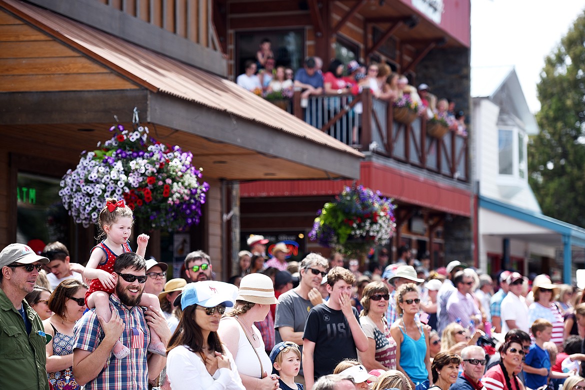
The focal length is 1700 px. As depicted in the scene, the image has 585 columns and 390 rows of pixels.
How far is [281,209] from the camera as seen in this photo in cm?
3562

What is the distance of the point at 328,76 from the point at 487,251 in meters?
19.3

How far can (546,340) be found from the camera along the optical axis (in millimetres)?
18562

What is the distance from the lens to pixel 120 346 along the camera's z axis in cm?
958

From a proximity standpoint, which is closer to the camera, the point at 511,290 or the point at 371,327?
the point at 371,327

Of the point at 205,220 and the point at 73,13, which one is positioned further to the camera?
the point at 205,220

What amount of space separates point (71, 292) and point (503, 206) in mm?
35912

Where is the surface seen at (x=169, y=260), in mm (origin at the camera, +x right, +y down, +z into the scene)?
(-1840, 978, 25422)

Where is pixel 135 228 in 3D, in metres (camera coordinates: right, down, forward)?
(-1.68, 0.36, 18.14)

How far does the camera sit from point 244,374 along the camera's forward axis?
10.3 metres

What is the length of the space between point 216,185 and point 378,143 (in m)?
7.45

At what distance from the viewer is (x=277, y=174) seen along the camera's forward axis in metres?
24.1

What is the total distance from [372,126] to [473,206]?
44.4ft

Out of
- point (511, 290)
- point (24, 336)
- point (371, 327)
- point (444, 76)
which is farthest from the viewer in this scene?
point (444, 76)

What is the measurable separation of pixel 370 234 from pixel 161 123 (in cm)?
1187

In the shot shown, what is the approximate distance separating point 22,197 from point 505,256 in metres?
35.8

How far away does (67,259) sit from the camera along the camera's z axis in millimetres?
15070

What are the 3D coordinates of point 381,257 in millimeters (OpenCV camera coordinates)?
(1646, 1164, 31453)

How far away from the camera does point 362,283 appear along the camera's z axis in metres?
20.3

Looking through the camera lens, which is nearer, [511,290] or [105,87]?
[105,87]

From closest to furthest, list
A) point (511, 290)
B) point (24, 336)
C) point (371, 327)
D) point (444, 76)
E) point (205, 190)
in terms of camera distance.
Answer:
point (24, 336) < point (371, 327) < point (205, 190) < point (511, 290) < point (444, 76)

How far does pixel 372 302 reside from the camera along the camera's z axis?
46.3 ft

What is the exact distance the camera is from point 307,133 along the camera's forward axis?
21609mm
